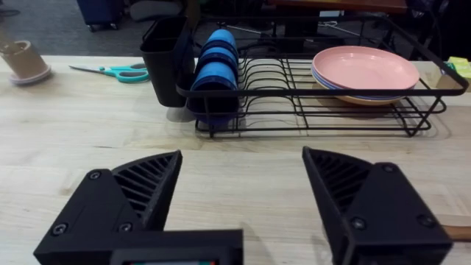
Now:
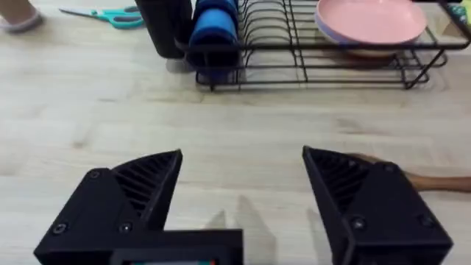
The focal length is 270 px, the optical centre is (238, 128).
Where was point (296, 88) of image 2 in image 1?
[297, 135]
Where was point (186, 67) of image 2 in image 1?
[186, 116]
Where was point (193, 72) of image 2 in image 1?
[193, 120]
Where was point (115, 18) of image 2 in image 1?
[121, 73]
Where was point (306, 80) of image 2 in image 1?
[307, 127]
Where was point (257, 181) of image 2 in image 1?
[259, 232]
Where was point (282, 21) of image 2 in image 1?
[280, 74]
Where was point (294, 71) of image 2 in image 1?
[294, 119]
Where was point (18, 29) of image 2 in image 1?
[26, 83]
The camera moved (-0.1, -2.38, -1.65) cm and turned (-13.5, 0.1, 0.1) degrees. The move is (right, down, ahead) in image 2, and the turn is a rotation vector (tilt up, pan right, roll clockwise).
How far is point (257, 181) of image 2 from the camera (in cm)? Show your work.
Match in image 1: (259, 232)
Lens distortion: small
Without the rotation = (259, 232) rotated by (13.5, -0.1, -0.1) degrees = (257, 164)
Shift in y = 164 − 181 = -17 px
Pixels from centre = 164 − 128 = 36 px
Depth = (focal length × move down − pixels from centre × move ahead) ÷ shift = (270 × (-2.38) − 36 × (-1.65)) ÷ (-17) = (-642.6 − (-59.4)) ÷ (-17) = -583.2 ÷ (-17) = 34.3 cm
